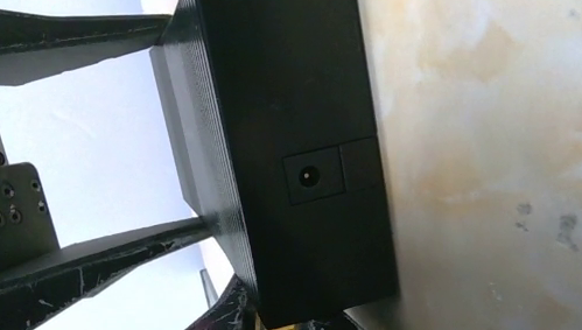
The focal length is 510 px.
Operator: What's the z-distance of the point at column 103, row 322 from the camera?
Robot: 0.668 m
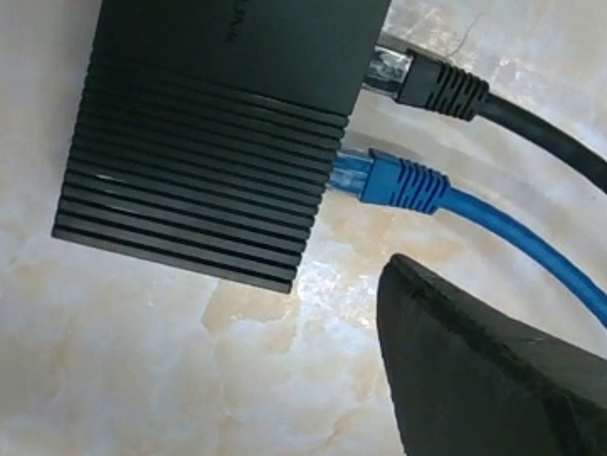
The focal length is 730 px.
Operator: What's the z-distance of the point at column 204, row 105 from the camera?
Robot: 0.173 m
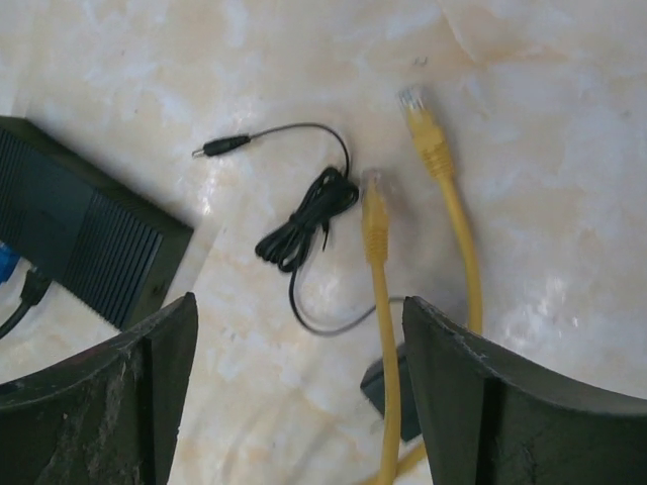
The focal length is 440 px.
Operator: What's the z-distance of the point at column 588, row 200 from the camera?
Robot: 0.188 m
